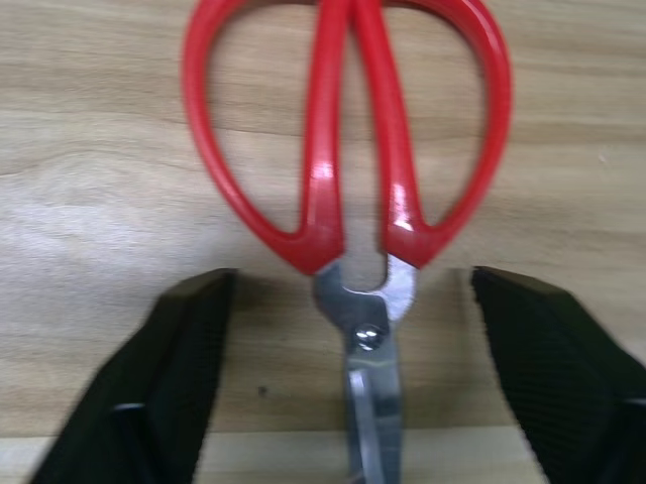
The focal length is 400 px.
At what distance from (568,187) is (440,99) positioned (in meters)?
0.046

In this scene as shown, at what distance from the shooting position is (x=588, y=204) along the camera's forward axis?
0.117 m

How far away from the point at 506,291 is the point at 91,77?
0.373 ft

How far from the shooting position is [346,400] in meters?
0.104

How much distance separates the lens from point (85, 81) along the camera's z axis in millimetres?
101

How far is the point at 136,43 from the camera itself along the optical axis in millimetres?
103

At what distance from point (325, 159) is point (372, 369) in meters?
0.054

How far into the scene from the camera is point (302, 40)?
108mm

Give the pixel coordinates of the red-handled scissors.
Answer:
[353, 150]

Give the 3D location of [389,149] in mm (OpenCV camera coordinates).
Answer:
(17, -24, 101)

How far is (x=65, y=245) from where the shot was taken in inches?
3.92

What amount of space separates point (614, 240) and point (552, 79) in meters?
0.052

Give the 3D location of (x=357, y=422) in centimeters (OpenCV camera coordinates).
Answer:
(0.9, 4.6, 10.1)

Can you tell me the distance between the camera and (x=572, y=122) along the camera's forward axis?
0.386 ft

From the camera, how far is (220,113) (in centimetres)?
10.5
